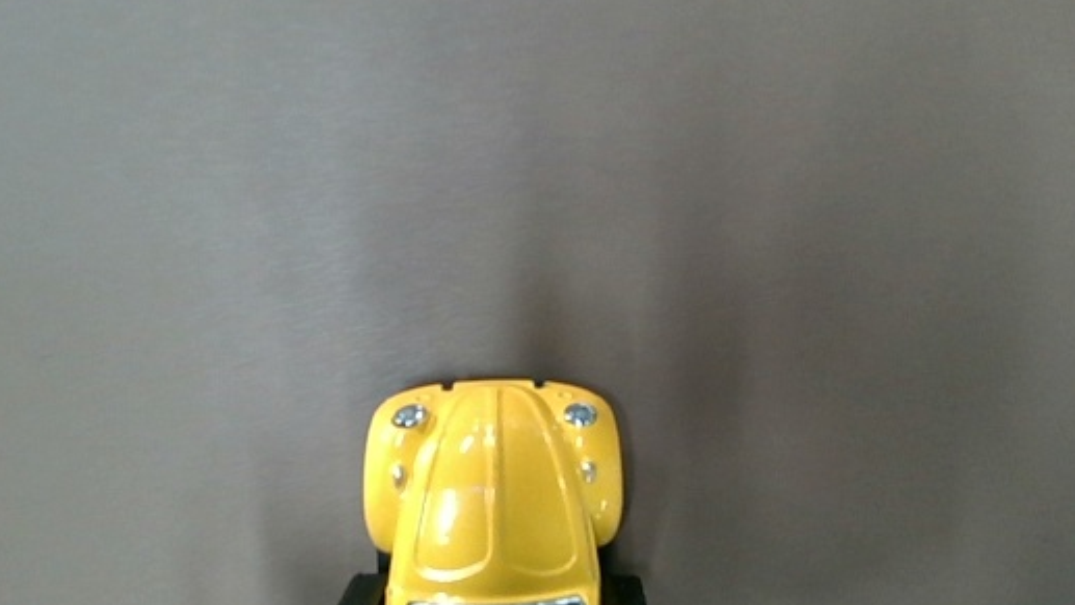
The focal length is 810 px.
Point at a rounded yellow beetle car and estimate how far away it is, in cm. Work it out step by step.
Position in the image: (489, 475)
Endpoints: (387, 591), (597, 591)
Size in the image = 597 - 387 = 210 px
Real size ≈ 3.4 cm
Distance from the camera = focal length × real size / size in the image = 810 × 3.4 / 210 = 13.1 cm
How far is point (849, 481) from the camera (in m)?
0.162
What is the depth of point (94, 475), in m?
0.161
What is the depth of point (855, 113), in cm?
15.8
